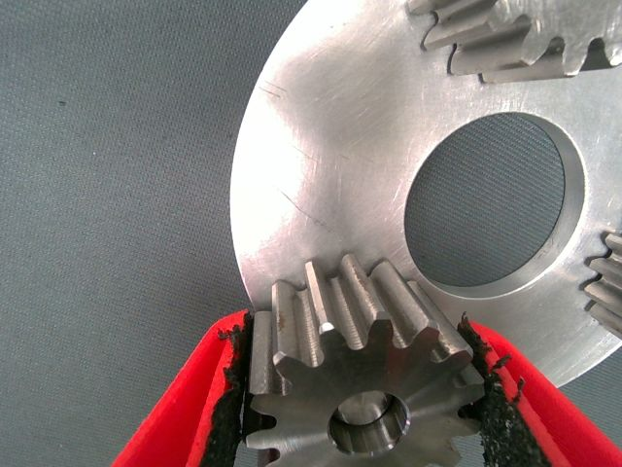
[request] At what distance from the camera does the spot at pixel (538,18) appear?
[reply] 6.2 centimetres.
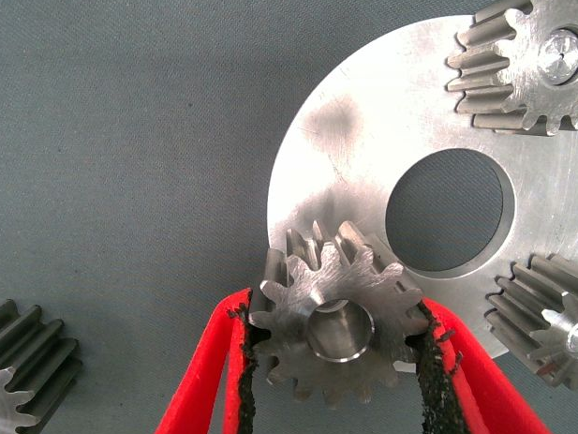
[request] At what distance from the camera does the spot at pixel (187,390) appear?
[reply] 6.5 centimetres.
